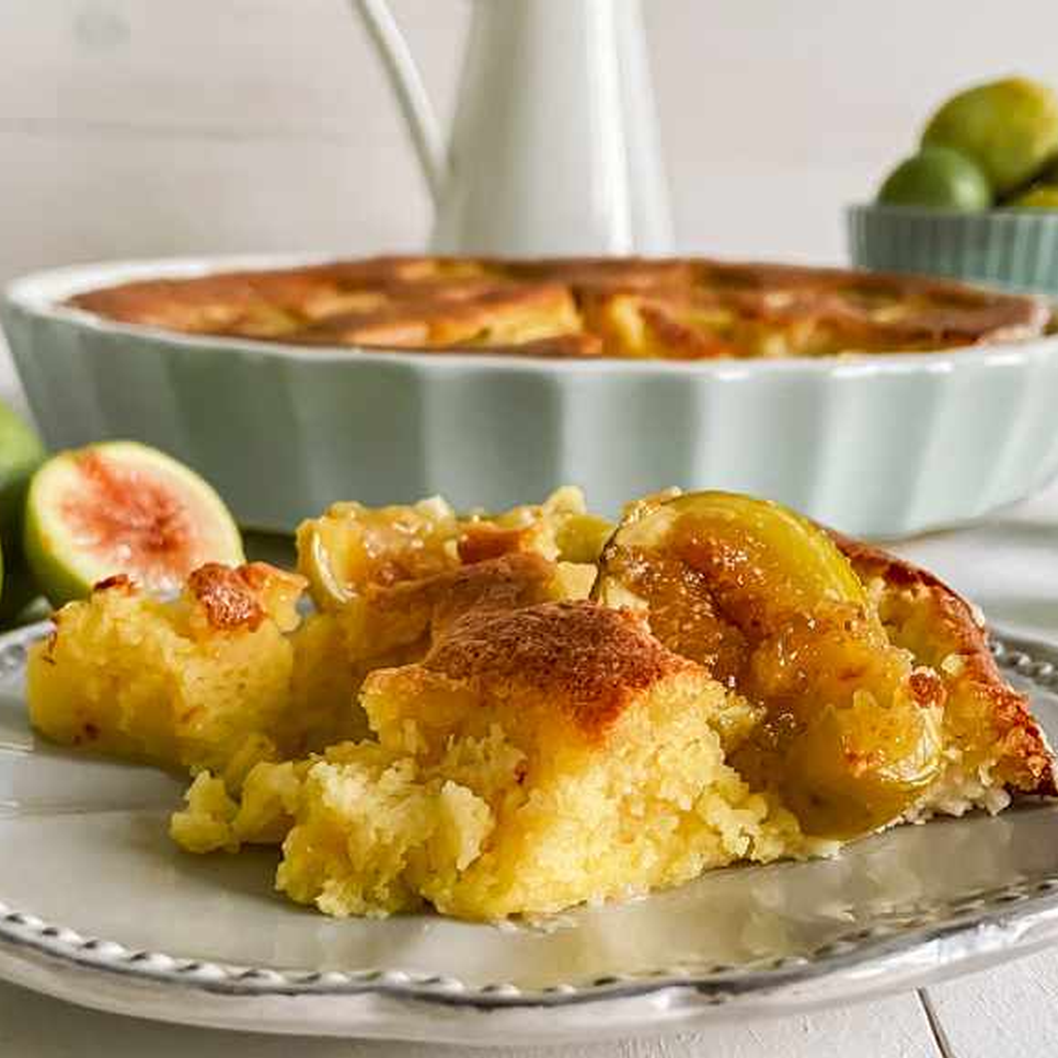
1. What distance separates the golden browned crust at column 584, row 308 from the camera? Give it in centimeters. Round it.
59
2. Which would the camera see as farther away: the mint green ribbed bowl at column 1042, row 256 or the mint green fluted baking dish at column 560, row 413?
mint green ribbed bowl
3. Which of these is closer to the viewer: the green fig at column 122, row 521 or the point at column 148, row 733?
point at column 148, row 733
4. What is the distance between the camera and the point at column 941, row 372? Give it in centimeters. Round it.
48
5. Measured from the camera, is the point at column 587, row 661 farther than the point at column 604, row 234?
nope
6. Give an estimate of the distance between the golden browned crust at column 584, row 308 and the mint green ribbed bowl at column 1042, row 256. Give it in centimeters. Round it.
15
